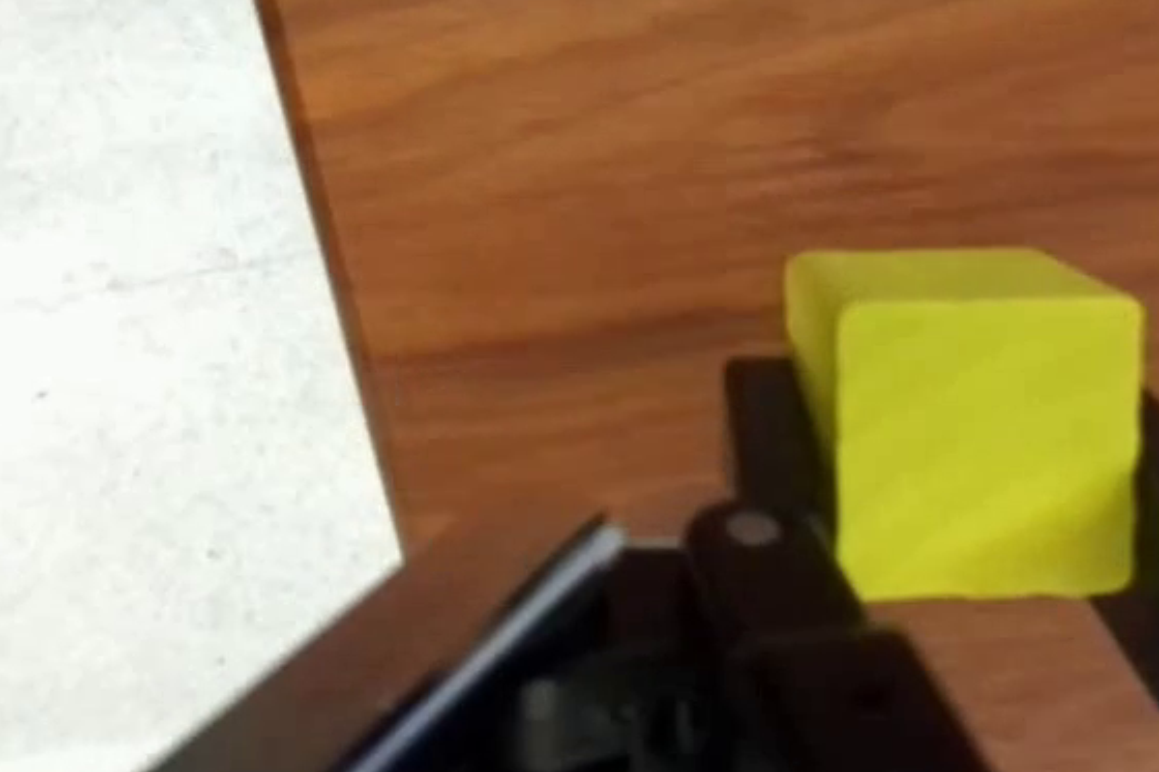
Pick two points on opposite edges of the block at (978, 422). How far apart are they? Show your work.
Actual span ≈ 3.0 cm
Endpoints: (816, 426), (1137, 420)
Apparent span = √((1137 − 816)² + (426 − 420)²) = 321 px
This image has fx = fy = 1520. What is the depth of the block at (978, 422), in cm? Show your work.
Depth = focal length × actual span / apparent span = 1520 × 3.0 / 321 = 14.2 cm
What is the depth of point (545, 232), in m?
0.221
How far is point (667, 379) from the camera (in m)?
0.228
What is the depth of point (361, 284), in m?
0.226
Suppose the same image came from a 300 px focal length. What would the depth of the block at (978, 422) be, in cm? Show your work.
Depth = focal length × actual span / apparent span = 300 × 3.0 / 321 = 2.8 cm
